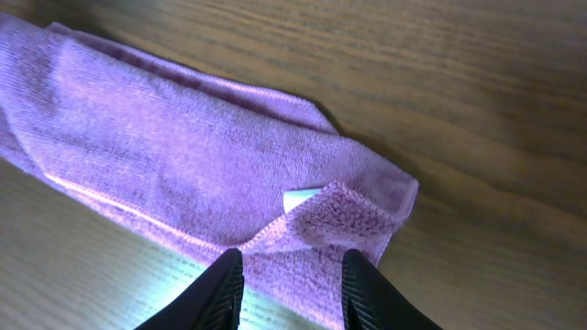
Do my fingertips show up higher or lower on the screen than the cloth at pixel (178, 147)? Lower.
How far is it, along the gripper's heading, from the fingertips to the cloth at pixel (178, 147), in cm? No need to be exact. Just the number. 10
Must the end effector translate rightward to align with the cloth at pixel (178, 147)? No.
